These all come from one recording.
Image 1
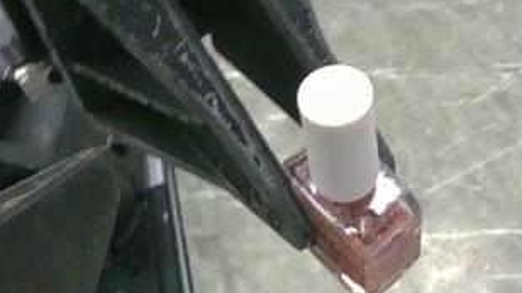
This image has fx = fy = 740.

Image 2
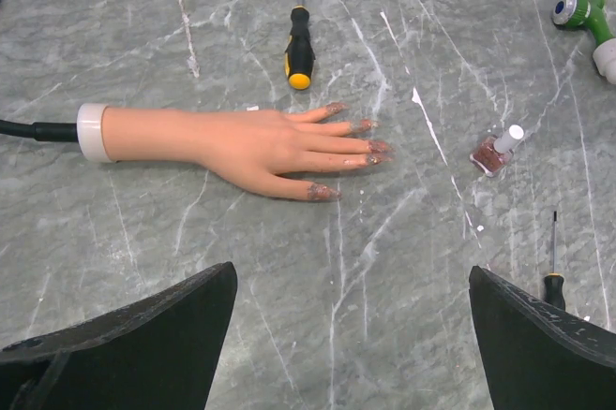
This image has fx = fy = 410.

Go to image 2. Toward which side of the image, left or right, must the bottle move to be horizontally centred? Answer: Left.
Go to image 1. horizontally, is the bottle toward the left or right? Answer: Right.
